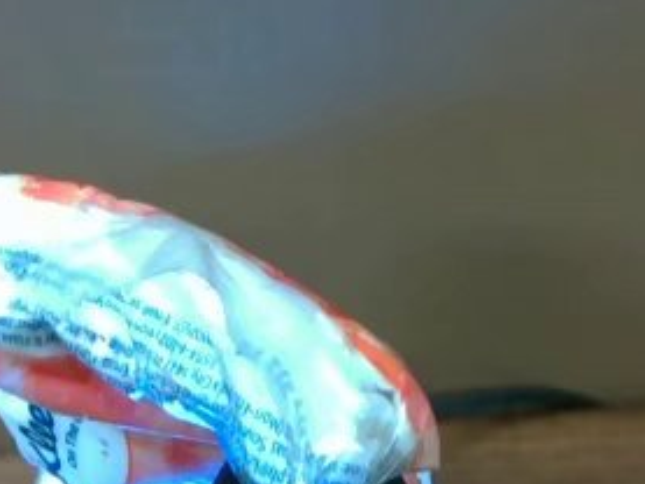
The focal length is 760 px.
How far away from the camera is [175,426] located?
97 mm

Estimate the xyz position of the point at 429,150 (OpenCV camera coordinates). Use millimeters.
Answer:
(26, -23, 184)

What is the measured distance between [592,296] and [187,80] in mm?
125

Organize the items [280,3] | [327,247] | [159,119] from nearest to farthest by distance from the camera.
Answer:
[280,3], [159,119], [327,247]

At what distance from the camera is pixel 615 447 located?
237 mm

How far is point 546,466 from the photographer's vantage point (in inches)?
9.37

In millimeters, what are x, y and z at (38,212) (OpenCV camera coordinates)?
(-37, -4, 97)

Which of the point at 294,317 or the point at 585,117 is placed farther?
the point at 585,117

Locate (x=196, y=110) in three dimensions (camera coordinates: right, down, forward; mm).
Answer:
(-31, -32, 183)

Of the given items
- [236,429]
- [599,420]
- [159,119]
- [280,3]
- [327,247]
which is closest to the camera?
[236,429]

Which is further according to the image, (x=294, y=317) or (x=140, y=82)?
(x=140, y=82)

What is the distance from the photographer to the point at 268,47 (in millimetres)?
169

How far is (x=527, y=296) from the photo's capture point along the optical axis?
0.705 feet

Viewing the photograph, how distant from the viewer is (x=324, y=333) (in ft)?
0.280

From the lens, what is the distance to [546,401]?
0.821ft

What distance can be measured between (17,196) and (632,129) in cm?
13.6

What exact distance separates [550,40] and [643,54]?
2.0 centimetres

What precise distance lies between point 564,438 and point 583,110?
118 mm

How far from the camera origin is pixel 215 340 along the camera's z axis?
0.276 feet

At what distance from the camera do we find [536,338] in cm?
22.7

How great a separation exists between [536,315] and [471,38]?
0.301ft

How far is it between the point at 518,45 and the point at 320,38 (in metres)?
0.043

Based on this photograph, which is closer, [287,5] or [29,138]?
[287,5]
